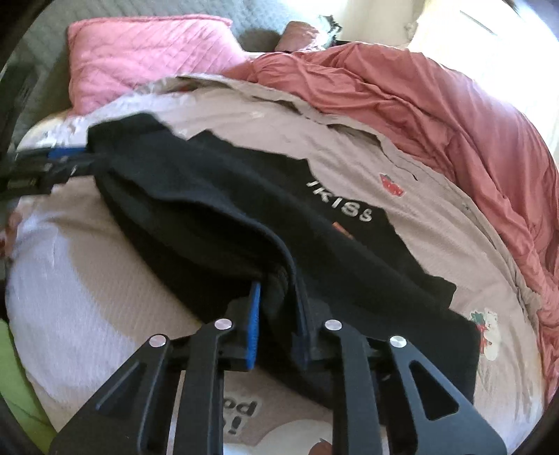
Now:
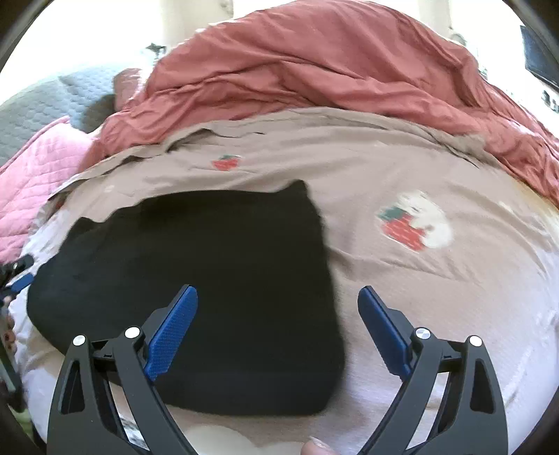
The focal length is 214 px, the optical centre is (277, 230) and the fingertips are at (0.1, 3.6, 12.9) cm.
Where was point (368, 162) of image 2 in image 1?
[477, 266]
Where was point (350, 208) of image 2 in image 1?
[461, 295]
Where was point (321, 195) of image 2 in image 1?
[448, 270]
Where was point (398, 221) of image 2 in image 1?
[479, 326]
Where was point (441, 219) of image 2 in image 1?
[497, 343]
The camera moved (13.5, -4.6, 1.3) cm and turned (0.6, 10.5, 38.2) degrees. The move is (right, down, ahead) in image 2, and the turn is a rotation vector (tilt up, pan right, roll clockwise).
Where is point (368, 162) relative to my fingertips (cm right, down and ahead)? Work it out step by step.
Same point in image 1: (477, 266)
Lens distortion: too large to triangulate
Depth ≈ 30.1 cm
Right of the camera ≈ 14.2 cm
Down from the camera ≈ -10.5 cm
Offset = (right, down, depth) - fingertips = (14.2, -10.5, 30.1) - (0.1, 3.6, 12.9) = (14.1, -14.1, 17.2) cm
Is that point where the fingertips would close? no
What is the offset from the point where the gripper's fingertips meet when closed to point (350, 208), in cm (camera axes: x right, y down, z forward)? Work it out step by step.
Same point in image 1: (461, 295)
Lens distortion: too large to triangulate
Depth ≈ 23.8 cm
Right of the camera ≈ 8.4 cm
Down from the camera ≈ -2.6 cm
Offset = (right, down, depth) - fingertips = (8.4, -2.6, 23.8) - (0.1, 3.6, 12.9) = (8.3, -6.2, 10.9) cm
Is that point where the fingertips would close? no
